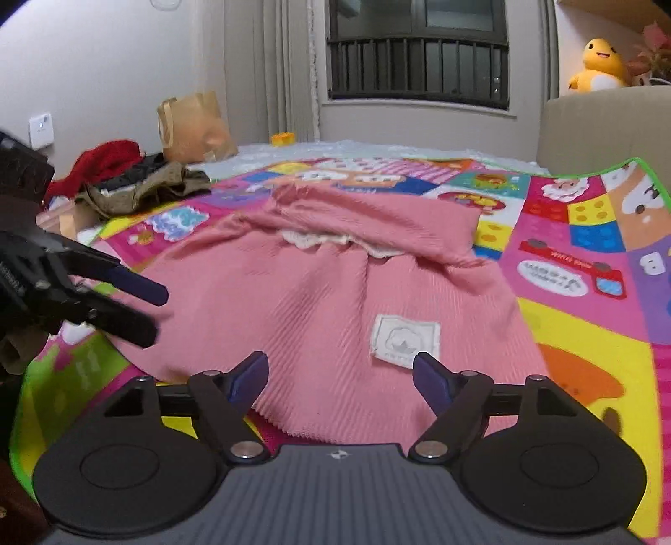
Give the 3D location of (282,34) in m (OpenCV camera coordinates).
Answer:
(-0.434, -1.896, 1.784)

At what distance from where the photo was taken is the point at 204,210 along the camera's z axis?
504mm

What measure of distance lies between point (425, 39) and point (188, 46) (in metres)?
1.611

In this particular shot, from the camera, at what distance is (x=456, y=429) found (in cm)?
6.4

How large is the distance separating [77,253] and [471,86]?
238.3 centimetres

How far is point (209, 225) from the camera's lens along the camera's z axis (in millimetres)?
440

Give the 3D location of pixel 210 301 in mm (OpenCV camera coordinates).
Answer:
(-107, 14, 246)

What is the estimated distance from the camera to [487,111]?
67.04 inches

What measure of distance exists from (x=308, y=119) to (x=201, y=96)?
49.31 inches

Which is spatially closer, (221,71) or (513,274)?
(513,274)

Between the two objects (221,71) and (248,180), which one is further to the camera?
(221,71)

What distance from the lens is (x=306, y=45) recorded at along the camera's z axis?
1.813 m

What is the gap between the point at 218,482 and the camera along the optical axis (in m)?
0.047

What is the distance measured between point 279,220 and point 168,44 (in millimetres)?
1884

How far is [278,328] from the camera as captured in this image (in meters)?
0.213

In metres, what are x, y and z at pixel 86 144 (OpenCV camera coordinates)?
(-1.284, -0.709, 1.080)

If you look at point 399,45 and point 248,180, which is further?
point 399,45

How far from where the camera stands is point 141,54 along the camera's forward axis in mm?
1132

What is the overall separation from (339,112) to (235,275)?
7.305 feet

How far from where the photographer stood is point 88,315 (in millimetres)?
116

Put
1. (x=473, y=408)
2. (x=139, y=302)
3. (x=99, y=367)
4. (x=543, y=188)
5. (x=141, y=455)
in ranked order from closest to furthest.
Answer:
(x=141, y=455)
(x=473, y=408)
(x=99, y=367)
(x=139, y=302)
(x=543, y=188)

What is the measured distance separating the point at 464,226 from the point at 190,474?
34.5 cm

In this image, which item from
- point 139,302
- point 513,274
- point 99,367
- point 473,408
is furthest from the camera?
point 513,274
